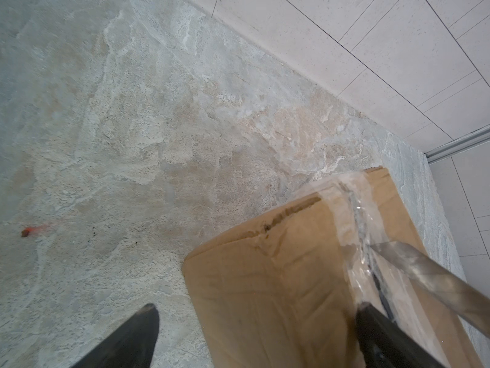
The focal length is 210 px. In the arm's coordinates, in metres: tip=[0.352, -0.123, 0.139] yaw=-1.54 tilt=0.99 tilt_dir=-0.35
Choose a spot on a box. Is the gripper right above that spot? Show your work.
Box: pixel (274, 286)
Going straight down, the gripper lands at: (254, 315)
Error right in the picture ≈ -0.003 m
Error up in the picture ≈ 0.010 m
Picture right, in the arm's axes = (cos(yaw), sin(yaw)) = (cos(-1.54), sin(-1.54)) = (0.031, -1.000)
Picture up, in the arm's axes = (-sin(yaw), cos(yaw)) = (1.000, 0.031)
Move = error right * picture right + error up * picture up = -0.003 * (0.031, -1.000) + 0.010 * (1.000, 0.031) = (0.010, 0.003) m
Target = tip + move = (0.352, -0.123) + (0.010, 0.003) = (0.362, -0.120) m
Length of the move = sqrt(0.010^2 + 0.003^2) = 0.010 m
Lined up (within 0.02 m)? 0.010 < 0.02, so yes
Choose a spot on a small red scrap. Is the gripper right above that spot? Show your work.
Small red scrap: pixel (25, 233)
Going straight down, the gripper lands at: (254, 315)
Error right in the picture ≈ -0.130 m
Error up in the picture ≈ 0.050 m
Picture right, in the arm's axes = (cos(yaw), sin(yaw)) = (cos(-1.54), sin(-1.54)) = (0.031, -1.000)
Picture up, in the arm's axes = (-sin(yaw), cos(yaw)) = (1.000, 0.031)
Move = error right * picture right + error up * picture up = -0.130 * (0.031, -1.000) + 0.050 * (1.000, 0.031) = (0.046, 0.132) m
Target = tip + move = (0.352, -0.123) + (0.046, 0.132) = (0.398, 0.009) m
Length of the move = sqrt(0.046^2 + 0.132^2) = 0.140 m
Lined up (within 0.02 m)? 0.140 >= 0.02, so no
